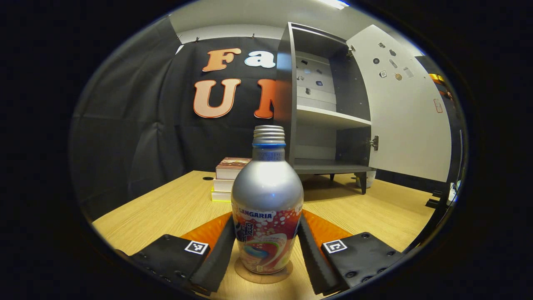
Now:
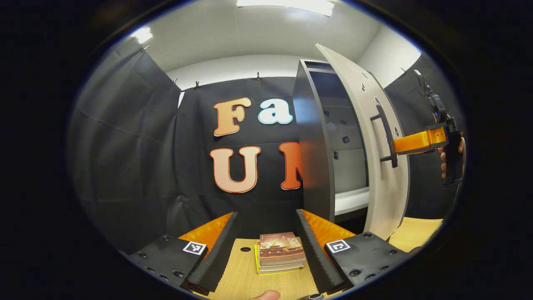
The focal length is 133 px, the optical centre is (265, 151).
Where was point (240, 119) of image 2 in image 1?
[228, 61]
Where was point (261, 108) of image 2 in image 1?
[249, 55]
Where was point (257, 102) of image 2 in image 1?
[246, 51]
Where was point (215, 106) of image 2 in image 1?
[209, 52]
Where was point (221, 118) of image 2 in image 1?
[212, 60]
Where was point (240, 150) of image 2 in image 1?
[223, 81]
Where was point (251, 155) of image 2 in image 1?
[232, 85]
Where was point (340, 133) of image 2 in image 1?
[315, 78]
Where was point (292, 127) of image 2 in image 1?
[272, 70]
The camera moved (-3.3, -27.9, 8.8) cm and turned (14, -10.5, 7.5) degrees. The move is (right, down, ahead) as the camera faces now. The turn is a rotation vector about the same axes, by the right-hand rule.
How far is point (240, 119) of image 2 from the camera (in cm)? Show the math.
Same point in image 1: (228, 61)
Lens distortion: too large to triangulate
Depth ≈ 86.6 cm
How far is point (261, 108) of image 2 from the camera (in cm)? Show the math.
Same point in image 1: (249, 55)
Lens distortion: too large to triangulate
Depth ≈ 89.2 cm
